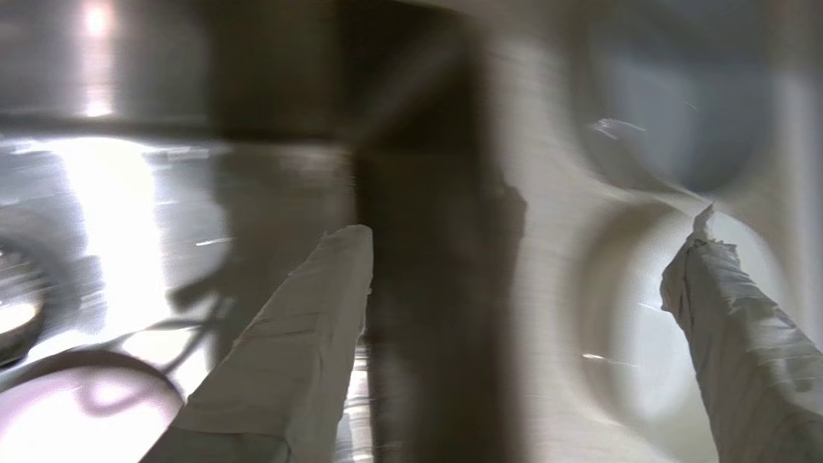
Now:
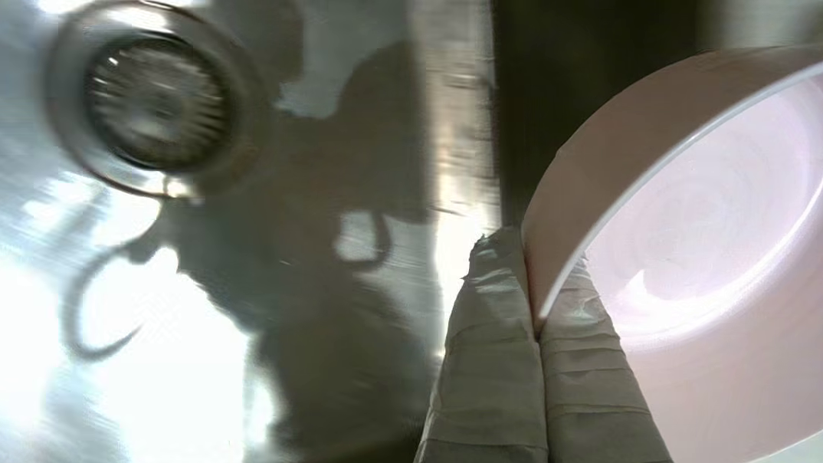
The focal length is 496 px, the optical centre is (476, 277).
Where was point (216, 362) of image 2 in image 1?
out of view
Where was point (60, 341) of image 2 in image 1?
out of view
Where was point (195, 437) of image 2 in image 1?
out of view
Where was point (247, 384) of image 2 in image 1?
out of view
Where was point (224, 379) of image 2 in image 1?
out of view
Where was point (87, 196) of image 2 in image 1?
out of view
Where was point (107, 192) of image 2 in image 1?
out of view
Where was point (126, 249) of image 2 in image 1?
out of view
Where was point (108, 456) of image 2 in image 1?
out of view
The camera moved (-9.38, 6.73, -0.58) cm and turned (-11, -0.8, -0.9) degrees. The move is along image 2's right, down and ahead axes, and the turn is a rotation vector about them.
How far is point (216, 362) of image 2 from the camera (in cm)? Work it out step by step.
Match in image 1: out of view, so can't triangulate
Depth ≈ 35.9 cm
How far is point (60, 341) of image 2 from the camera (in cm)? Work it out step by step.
Match in image 1: out of view, so can't triangulate
Depth ≈ 31.2 cm
